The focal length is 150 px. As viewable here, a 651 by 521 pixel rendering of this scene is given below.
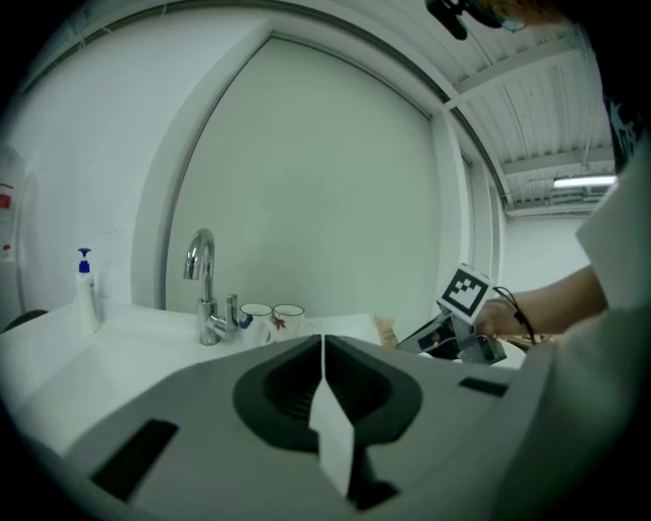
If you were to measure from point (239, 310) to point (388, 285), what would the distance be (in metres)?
0.713

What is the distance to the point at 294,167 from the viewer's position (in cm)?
56.2

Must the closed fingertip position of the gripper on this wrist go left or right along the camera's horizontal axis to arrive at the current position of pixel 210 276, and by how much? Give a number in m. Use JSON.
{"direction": "left", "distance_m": 0.255}

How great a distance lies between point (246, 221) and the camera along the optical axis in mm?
502

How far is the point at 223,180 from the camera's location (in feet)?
1.503

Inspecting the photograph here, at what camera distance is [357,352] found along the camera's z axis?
78 mm

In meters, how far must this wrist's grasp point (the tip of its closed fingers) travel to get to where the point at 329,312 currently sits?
0.563

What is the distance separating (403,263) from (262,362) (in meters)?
0.908

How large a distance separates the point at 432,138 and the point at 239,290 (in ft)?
6.223

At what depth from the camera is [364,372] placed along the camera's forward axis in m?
0.064

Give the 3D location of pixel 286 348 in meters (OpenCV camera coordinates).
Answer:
(-0.023, 0.053, 0.083)

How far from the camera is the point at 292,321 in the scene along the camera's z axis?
338mm

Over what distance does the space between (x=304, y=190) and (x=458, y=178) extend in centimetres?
121.5

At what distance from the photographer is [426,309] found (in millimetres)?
973

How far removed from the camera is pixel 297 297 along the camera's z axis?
58.7 centimetres

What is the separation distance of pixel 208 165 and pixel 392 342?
0.776m

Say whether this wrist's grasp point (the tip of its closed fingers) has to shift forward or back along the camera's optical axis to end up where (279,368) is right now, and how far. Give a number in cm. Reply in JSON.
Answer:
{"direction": "back", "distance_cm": 4.8}

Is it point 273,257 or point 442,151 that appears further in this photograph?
point 442,151

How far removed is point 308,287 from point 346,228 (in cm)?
30.4

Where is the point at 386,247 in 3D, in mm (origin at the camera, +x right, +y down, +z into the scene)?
(319, -69, 768)

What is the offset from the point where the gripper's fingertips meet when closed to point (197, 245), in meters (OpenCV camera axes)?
(-0.192, -0.075, 0.074)

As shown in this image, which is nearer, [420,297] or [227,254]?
[227,254]

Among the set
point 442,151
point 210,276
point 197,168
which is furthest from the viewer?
point 442,151

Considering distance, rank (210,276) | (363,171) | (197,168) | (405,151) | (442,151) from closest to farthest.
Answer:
(210,276), (197,168), (363,171), (405,151), (442,151)

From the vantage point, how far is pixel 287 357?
2.81 inches

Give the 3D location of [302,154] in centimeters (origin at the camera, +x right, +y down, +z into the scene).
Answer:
(-9.5, -45.5, 57.1)

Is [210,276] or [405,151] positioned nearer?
[210,276]
